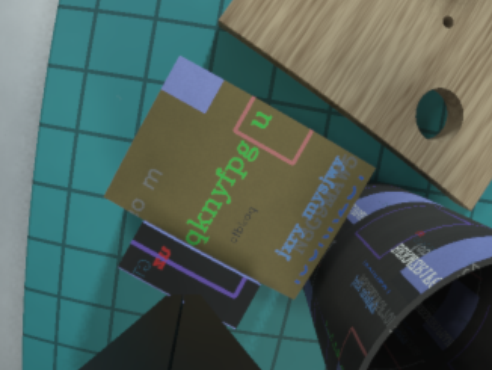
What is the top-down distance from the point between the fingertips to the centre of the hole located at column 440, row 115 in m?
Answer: 0.118 m.
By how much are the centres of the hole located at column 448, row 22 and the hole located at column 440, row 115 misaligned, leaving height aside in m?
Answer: 0.044 m.
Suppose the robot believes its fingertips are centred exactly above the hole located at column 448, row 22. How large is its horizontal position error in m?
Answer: 0.144 m.
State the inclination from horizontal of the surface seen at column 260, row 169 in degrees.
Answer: 0 deg.
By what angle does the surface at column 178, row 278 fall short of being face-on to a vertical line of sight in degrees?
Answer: 16 deg.
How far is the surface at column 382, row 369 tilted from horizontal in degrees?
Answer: 88 deg.
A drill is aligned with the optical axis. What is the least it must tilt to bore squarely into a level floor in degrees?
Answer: 11 deg.
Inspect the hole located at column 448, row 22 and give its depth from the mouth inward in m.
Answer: 0.009 m.
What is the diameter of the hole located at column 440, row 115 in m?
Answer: 0.025 m.
